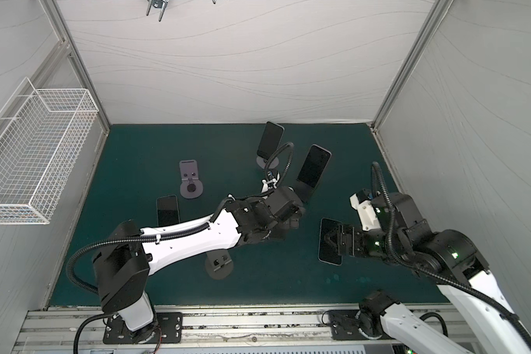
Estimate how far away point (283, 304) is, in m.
0.80
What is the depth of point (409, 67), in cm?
103.3
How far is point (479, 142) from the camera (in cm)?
76.2
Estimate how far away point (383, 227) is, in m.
0.53
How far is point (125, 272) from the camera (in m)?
0.42
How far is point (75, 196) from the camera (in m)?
1.04
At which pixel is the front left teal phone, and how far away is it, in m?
(328, 241), 0.665 m
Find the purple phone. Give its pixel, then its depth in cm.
(312, 172), 98.0 cm
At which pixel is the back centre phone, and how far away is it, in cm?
(272, 135), 101.3 cm
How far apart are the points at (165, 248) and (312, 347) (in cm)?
54.6
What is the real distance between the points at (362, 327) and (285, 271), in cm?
23.3
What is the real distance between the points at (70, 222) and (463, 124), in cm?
128.7
